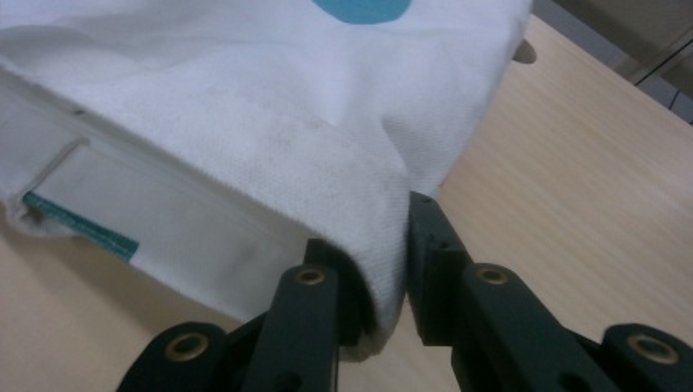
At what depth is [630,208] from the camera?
236 millimetres

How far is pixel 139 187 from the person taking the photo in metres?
0.110

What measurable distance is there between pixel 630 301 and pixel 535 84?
17.1 cm

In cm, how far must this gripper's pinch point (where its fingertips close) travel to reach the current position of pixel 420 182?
3.7

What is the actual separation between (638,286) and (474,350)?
0.201m

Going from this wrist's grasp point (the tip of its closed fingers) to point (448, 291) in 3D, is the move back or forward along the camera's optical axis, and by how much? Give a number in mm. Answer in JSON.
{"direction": "back", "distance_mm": 40}

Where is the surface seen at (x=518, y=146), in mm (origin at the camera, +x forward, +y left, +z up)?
(235, -115, 33)

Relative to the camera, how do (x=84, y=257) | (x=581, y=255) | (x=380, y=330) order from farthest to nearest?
(x=581, y=255) > (x=84, y=257) > (x=380, y=330)

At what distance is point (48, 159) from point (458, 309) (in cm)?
12.0

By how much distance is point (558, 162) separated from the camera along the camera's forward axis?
23.9 cm

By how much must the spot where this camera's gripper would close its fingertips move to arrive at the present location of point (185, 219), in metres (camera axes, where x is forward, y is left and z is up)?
(-0.005, 0.058, -0.001)

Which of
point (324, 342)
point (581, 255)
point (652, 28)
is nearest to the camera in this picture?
point (324, 342)

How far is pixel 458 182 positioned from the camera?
0.202 m

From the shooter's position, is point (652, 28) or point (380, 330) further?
point (652, 28)

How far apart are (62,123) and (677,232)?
0.341 metres

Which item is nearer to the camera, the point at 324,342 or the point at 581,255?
the point at 324,342

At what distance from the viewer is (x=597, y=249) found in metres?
0.207

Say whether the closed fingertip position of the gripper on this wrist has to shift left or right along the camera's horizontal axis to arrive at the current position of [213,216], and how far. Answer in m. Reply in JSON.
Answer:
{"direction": "left", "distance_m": 0.050}

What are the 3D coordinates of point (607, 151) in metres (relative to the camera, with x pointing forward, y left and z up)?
(0.263, -0.195, 0.033)

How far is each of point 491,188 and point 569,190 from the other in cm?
6.2

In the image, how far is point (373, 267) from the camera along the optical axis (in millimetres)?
79

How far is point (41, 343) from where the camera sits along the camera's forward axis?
4.37 inches

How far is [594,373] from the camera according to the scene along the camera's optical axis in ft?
0.151

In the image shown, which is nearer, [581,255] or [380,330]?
[380,330]

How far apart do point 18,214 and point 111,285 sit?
0.118 feet

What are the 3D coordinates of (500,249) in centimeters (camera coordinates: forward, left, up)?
(18.6, -8.2, -2.8)

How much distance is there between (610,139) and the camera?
0.894ft
